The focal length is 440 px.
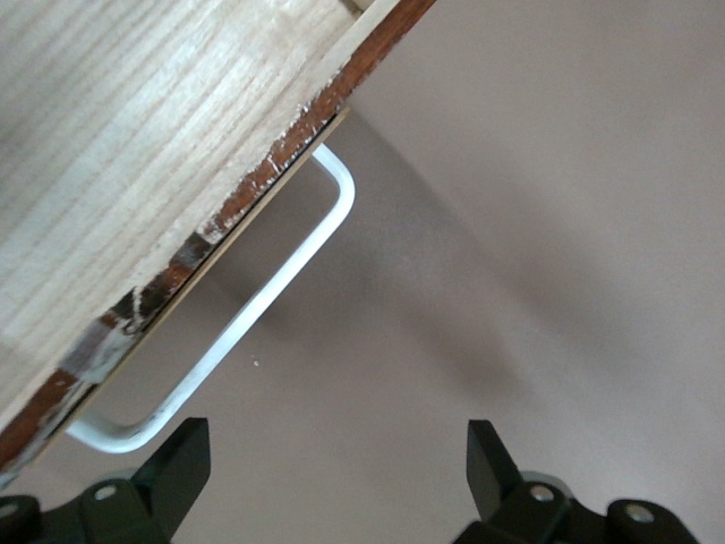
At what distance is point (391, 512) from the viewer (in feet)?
1.251

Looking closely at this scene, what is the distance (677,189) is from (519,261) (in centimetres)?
17.2

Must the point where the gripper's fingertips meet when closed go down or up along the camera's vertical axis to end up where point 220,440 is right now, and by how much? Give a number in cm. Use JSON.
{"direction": "down", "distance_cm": 6.8}

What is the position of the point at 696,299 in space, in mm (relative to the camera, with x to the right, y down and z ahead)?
(319, 22, 420)

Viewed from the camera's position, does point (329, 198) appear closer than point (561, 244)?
Yes

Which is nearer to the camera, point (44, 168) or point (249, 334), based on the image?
point (44, 168)

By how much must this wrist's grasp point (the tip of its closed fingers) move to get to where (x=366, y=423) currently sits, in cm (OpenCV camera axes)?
(1.1, 6.1, 20.5)

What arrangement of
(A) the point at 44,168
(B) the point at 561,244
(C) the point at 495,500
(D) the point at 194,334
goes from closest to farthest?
(C) the point at 495,500 → (A) the point at 44,168 → (D) the point at 194,334 → (B) the point at 561,244

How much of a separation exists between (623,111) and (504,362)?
0.246 metres

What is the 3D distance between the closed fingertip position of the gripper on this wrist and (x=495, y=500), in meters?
0.066

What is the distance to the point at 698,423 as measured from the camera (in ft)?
1.426

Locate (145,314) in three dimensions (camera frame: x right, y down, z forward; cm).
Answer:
(-8.0, 1.4, 15.9)

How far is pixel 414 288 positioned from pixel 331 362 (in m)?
0.091

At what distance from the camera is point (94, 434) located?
0.184 m

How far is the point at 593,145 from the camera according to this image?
0.384 m

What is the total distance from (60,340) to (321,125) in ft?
0.547

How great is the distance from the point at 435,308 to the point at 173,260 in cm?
25.0

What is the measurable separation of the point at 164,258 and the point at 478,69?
30.5 cm

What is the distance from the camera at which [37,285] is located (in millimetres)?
205

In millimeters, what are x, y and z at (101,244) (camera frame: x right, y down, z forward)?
(-127, -16, 208)

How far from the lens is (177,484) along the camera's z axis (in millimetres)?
127

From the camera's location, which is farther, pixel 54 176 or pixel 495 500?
pixel 54 176

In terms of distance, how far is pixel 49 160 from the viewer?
0.652ft

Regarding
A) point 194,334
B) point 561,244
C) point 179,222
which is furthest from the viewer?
point 561,244

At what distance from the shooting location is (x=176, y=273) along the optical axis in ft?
0.530

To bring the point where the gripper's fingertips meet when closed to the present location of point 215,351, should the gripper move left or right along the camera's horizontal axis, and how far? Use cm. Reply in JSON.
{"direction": "left", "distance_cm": 6.2}

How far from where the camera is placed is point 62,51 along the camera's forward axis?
0.195 m
